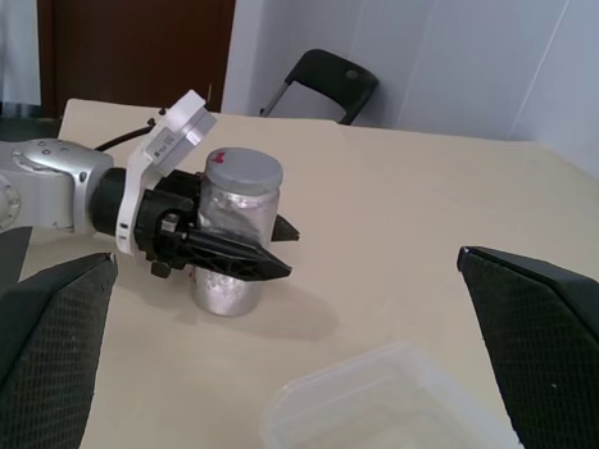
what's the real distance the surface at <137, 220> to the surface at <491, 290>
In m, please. 0.267
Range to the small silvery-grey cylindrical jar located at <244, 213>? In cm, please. 31.9
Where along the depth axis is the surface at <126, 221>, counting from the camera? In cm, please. 32.1
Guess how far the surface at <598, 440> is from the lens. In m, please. 0.068
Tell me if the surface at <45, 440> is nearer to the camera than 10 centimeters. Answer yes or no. yes
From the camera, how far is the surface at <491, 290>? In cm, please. 9.6
